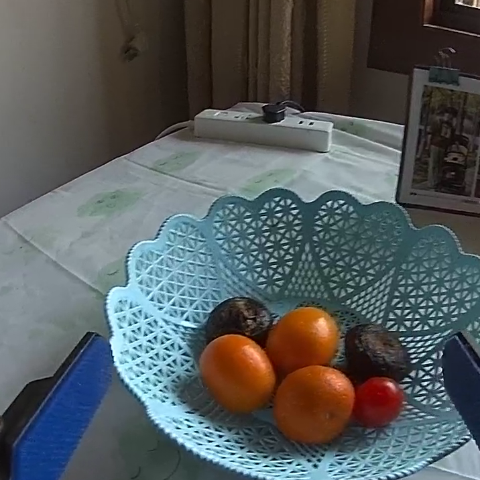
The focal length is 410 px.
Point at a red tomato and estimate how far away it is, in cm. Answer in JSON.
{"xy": [380, 401], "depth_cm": 18.1}
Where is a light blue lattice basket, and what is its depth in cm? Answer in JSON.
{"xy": [358, 261], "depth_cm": 28.8}
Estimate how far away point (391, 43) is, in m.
0.801
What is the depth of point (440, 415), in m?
0.171
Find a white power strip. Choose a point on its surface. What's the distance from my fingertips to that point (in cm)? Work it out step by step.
Where the fingertips would meet: pixel (273, 329), depth ≈ 13.1 cm
White power strip: pixel (306, 134), depth ≈ 52.0 cm
Forward = object depth - fingertip depth = 52.0 - 13.1 = 38.9 cm
Right of the fingertips ≈ 4.2 cm
Down from the fingertips ≈ -14.8 cm
Total distance = √(forward² + right² + down²) = √(38.9² + 4.2² + (-14.8)²) = 41.8 cm
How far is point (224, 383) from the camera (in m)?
0.185
